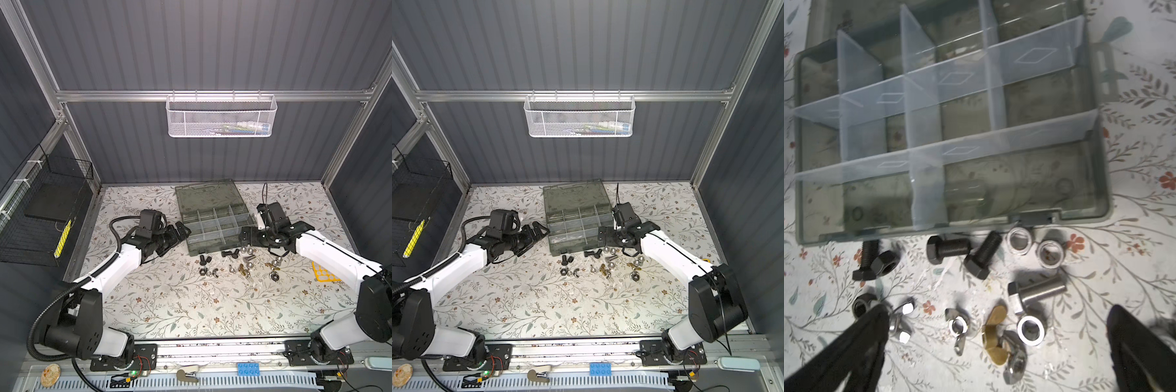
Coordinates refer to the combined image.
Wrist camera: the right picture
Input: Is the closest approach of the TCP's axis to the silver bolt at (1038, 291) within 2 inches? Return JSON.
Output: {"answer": false}
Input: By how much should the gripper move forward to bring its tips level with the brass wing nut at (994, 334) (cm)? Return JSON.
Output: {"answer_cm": 6.3}
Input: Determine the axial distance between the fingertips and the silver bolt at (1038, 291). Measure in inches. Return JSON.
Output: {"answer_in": 2.8}
